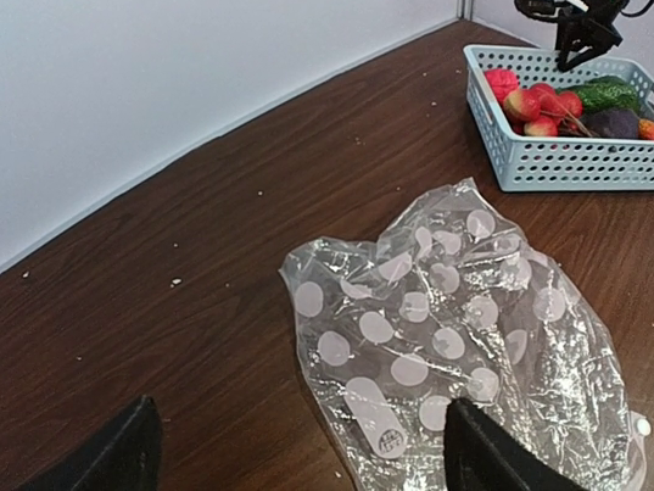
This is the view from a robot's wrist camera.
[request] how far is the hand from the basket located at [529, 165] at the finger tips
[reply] 38.5 cm
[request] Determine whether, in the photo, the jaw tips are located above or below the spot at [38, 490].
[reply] above
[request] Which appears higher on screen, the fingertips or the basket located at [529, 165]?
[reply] the basket located at [529, 165]
